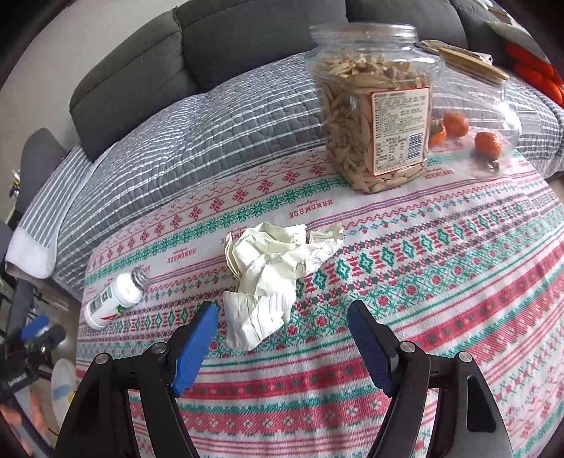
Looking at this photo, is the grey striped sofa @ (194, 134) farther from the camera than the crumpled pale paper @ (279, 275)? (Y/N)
Y

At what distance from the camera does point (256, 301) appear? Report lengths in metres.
Point (256, 301) sits about 0.108 metres away.

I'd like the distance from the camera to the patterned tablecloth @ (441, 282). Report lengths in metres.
It's roughly 0.124 metres from the lens.

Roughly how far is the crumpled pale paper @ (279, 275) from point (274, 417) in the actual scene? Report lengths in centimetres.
The distance is about 9.9 centimetres.

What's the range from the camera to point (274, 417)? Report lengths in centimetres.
Roughly 11.3 centimetres from the viewpoint.

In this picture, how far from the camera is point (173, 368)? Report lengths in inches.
It's about 2.5 inches away.

